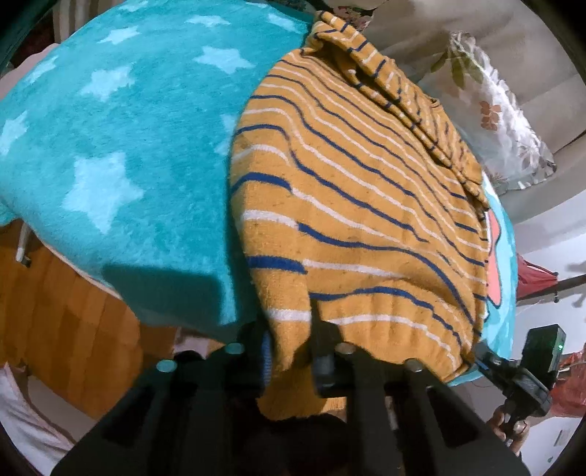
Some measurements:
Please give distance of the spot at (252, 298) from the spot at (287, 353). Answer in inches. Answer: I get 1.7 inches.
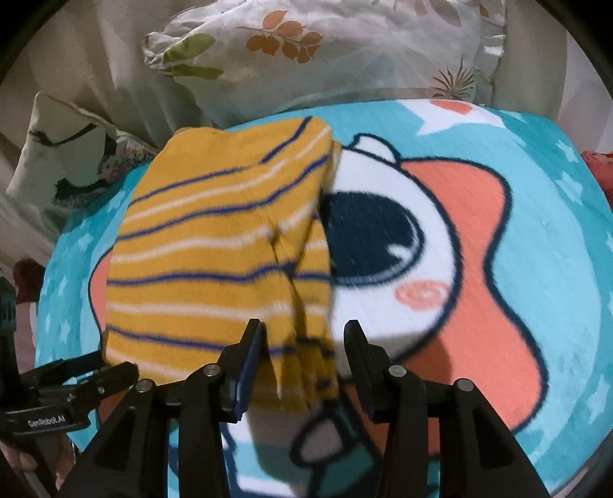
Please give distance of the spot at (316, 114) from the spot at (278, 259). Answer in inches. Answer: I get 9.0 inches.
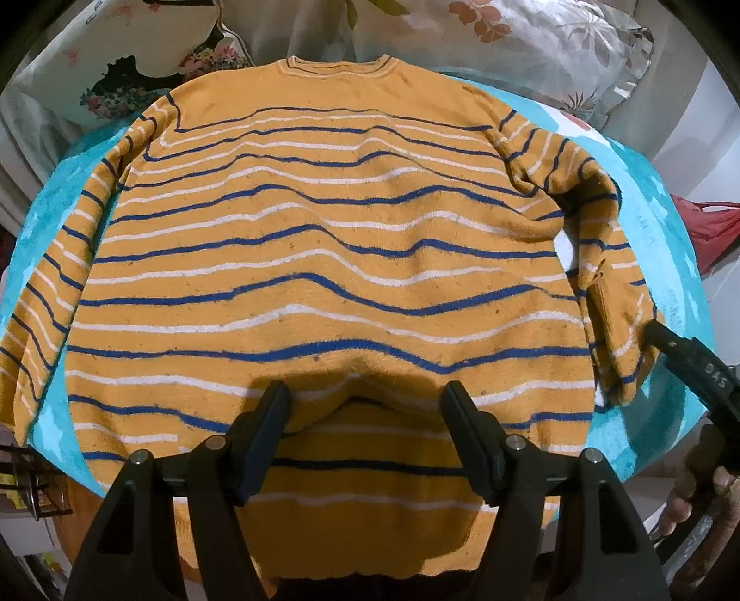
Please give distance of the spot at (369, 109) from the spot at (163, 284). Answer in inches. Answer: I get 9.4 inches.
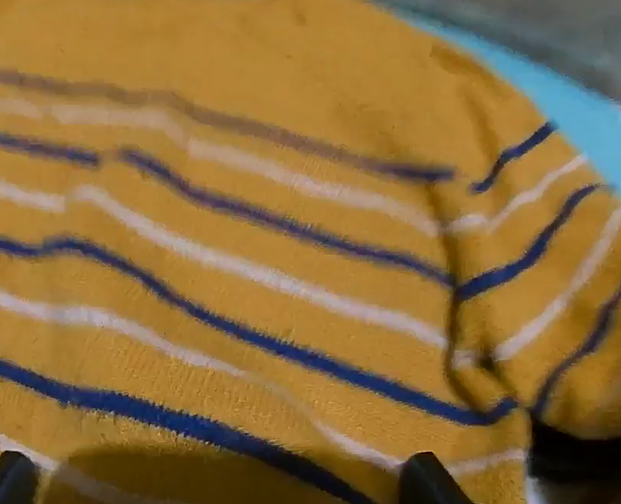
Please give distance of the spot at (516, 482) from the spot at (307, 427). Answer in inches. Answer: I get 2.4 inches.
